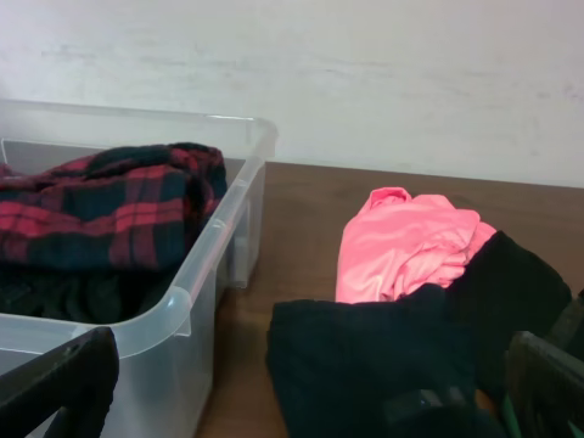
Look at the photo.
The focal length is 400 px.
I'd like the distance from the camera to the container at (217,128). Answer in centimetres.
Roughly 37.4 cm.
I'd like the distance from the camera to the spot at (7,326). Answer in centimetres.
Roughly 15.1 cm.
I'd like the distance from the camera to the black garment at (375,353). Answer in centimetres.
Roughly 25.0 cm.
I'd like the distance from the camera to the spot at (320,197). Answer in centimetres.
Roughly 52.7 cm.
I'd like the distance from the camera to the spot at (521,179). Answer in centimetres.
Roughly 59.4 cm.
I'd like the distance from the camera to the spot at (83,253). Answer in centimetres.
Roughly 25.3 cm.
